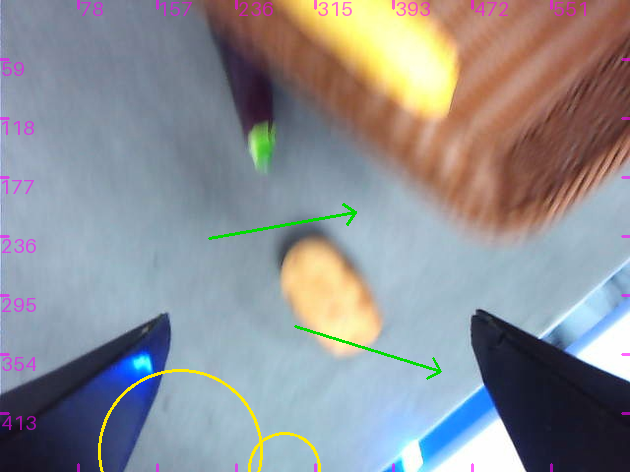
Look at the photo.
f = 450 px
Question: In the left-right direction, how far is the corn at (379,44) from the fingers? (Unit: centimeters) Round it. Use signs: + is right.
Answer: +3

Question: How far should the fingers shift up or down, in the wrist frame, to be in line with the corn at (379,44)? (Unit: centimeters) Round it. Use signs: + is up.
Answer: +8

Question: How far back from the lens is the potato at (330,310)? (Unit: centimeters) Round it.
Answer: 32

